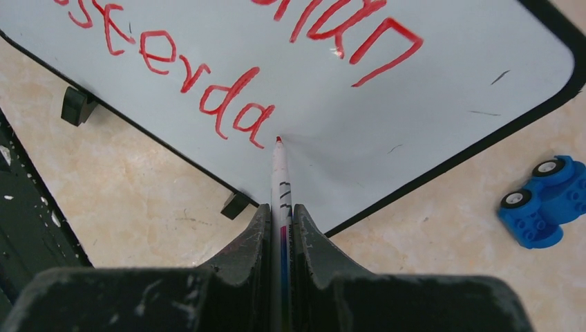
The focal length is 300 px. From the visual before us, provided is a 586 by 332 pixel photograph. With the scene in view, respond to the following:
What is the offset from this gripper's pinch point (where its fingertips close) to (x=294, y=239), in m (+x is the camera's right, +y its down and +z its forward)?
(0.004, 0.003, -0.053)

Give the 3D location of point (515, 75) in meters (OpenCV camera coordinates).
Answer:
(0.089, -0.037, 0.118)

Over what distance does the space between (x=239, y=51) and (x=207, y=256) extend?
0.193 m

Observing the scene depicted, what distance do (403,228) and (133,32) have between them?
0.923 ft

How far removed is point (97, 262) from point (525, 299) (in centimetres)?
44.8

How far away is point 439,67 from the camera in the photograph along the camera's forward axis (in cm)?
12.7

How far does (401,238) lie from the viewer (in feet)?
0.998

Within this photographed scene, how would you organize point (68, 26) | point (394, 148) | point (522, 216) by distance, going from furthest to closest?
point (522, 216) → point (68, 26) → point (394, 148)

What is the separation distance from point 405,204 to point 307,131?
17.2cm

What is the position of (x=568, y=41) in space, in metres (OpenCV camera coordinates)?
(0.099, -0.046, 0.107)

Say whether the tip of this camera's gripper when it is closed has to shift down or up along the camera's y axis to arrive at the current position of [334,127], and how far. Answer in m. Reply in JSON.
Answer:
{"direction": "up", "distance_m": 0.043}

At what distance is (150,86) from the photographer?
7.84 inches

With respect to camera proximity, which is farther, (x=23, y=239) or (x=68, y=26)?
(x=23, y=239)

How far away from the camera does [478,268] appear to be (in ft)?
1.053

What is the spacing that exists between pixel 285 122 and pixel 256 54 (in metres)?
0.043

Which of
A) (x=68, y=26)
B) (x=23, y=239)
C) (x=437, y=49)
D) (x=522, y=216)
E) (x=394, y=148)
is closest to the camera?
(x=437, y=49)

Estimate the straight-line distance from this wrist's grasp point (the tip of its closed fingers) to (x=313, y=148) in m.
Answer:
0.052

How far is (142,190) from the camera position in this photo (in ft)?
0.861

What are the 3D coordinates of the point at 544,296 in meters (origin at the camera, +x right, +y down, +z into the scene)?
(0.287, 0.146, 0.337)

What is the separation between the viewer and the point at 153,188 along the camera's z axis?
10.39 inches

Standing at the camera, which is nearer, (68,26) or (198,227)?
(68,26)

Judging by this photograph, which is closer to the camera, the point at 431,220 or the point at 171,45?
the point at 171,45

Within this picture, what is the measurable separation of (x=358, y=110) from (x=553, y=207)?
0.267 metres

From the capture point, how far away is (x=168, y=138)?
23.2 centimetres

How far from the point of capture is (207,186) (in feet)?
0.888

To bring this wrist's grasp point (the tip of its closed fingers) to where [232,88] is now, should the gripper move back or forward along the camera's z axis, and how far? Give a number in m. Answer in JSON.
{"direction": "forward", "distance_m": 0.026}

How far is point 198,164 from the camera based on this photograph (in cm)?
24.1
